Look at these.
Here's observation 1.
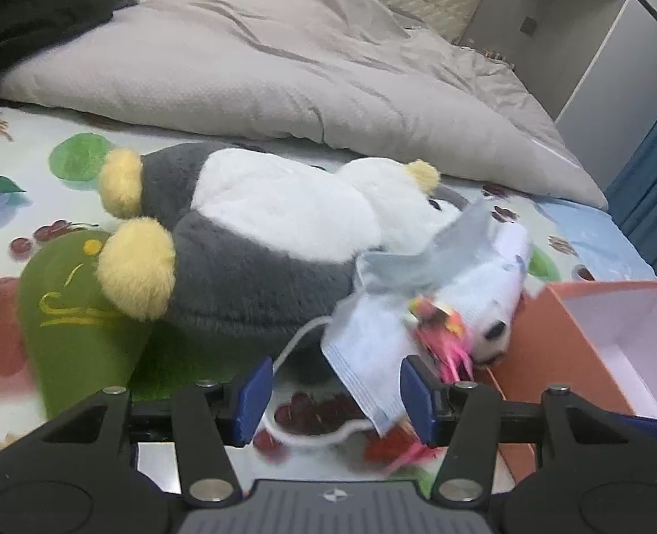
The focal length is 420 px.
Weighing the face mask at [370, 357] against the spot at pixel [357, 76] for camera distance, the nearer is the face mask at [370, 357].
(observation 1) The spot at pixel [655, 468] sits 5cm from the camera.
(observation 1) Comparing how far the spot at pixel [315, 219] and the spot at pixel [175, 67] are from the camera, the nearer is the spot at pixel [315, 219].
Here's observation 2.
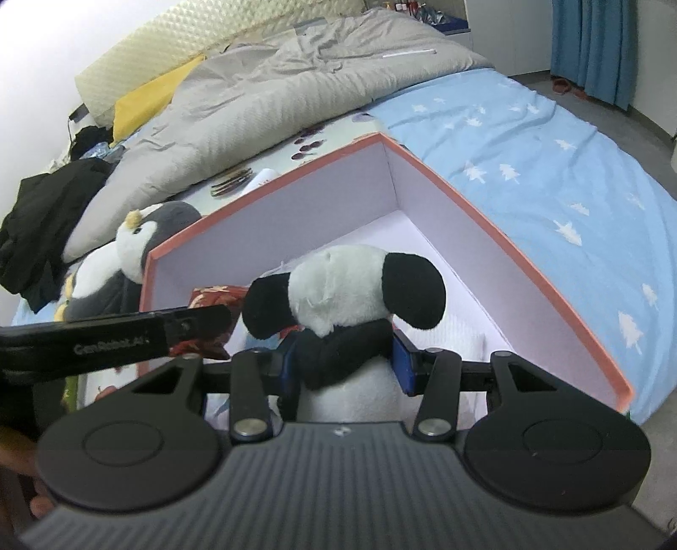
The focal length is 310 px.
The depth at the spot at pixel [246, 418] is 6cm.
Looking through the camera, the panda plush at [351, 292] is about 13cm away.
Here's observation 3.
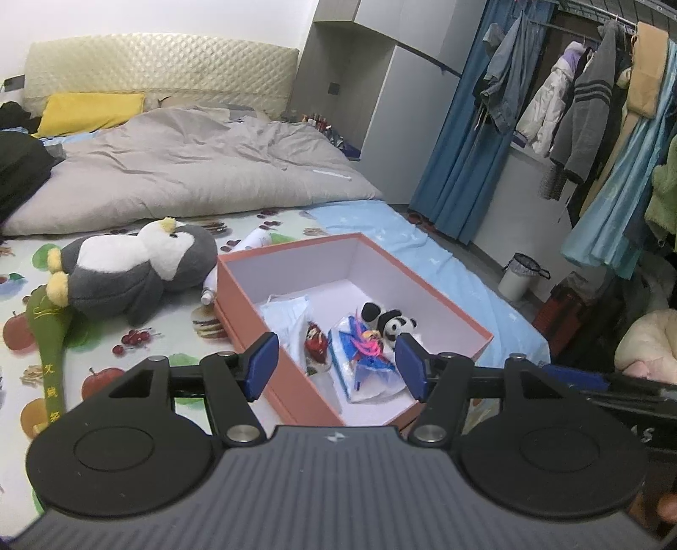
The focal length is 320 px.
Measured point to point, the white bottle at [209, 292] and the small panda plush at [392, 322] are 31cm apart.
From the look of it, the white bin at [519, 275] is 193cm from the camera.
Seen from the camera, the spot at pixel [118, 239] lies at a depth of 44cm.
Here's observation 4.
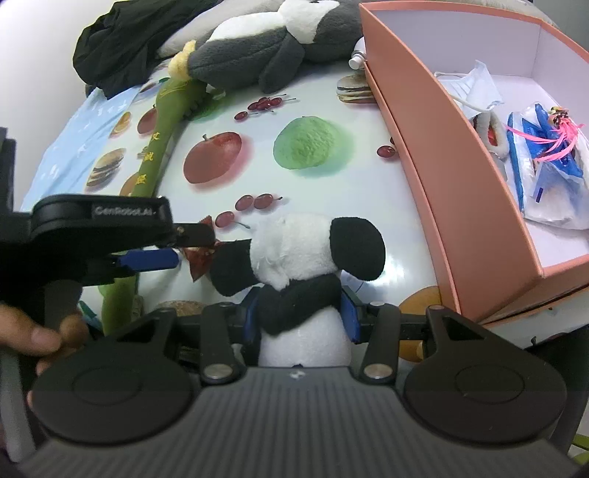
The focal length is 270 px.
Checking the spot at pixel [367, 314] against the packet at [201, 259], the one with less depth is the spot at pixel [367, 314].
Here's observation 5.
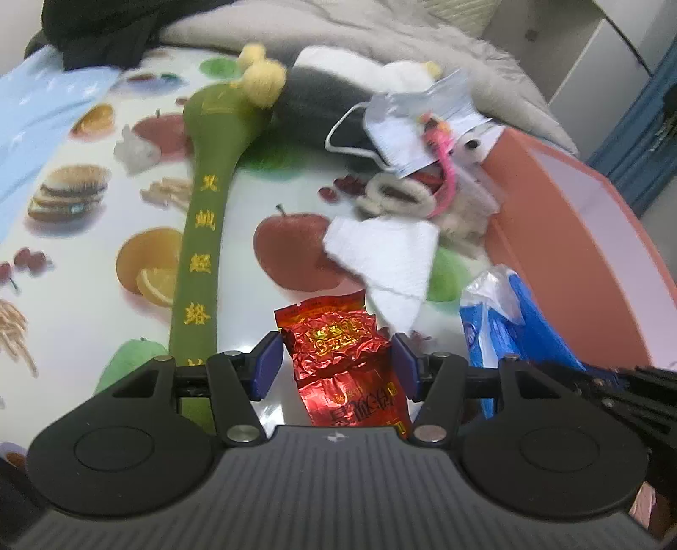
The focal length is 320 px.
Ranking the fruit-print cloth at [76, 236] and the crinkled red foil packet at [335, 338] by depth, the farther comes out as the fruit-print cloth.
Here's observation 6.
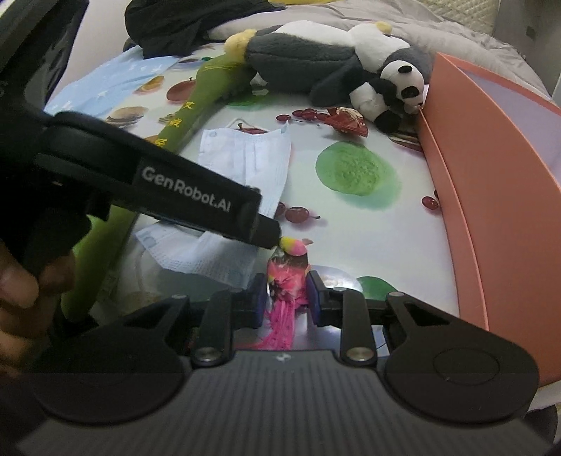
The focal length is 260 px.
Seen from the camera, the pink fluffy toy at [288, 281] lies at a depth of 14cm.
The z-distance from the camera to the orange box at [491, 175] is 14cm.
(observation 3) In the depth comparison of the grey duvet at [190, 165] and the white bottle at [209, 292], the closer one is the white bottle.
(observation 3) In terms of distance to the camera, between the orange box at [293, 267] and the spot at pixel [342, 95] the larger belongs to the spot at pixel [342, 95].
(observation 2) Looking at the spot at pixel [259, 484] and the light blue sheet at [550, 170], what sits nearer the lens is the spot at pixel [259, 484].
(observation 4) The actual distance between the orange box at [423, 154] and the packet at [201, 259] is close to 21cm.
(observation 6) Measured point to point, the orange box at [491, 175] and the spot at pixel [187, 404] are 21cm apart.
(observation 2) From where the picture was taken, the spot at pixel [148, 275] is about 30cm away.
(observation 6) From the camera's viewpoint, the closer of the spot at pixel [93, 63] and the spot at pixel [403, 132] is the spot at pixel [403, 132].
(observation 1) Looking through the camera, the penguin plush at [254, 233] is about 23cm away.
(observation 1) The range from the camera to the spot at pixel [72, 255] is 23cm.
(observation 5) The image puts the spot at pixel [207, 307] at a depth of 19cm.
